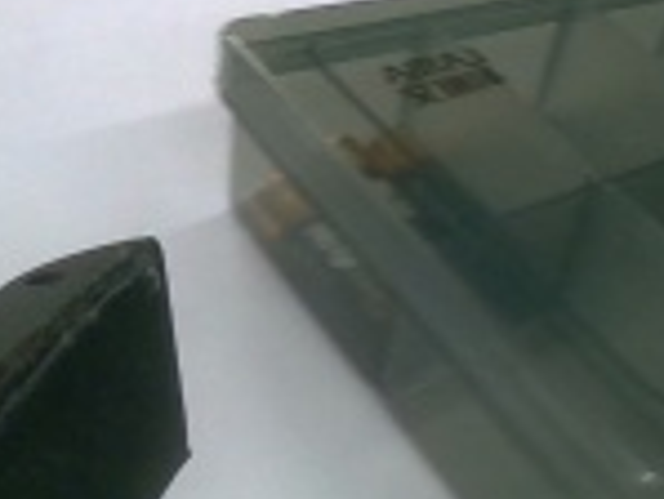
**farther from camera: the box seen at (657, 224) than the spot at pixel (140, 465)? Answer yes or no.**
Yes

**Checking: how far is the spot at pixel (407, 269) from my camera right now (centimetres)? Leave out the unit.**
16.6

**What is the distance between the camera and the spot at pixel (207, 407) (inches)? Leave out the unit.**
7.5

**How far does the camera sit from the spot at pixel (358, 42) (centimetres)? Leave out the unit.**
21.6

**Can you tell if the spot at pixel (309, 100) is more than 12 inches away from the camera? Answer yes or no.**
No

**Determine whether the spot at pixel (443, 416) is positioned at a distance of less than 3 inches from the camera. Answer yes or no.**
No

